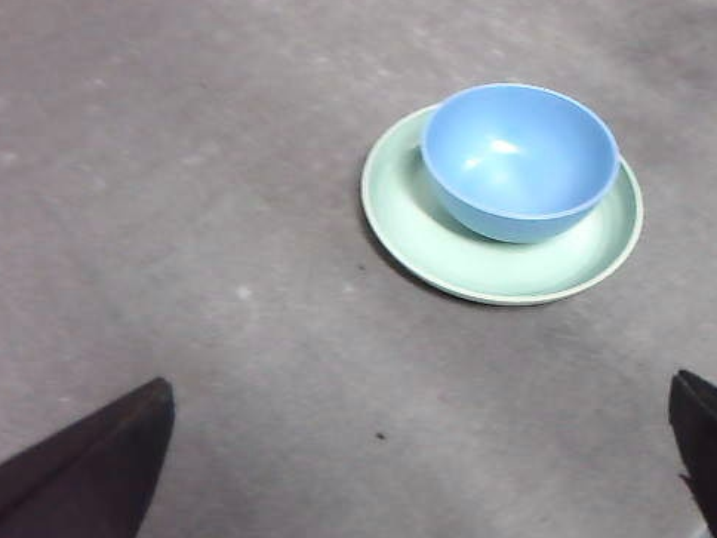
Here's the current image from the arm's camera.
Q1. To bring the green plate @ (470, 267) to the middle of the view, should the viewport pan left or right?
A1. right

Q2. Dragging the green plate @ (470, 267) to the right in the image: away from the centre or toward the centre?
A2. away from the centre

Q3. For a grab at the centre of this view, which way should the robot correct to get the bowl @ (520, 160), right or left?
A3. right

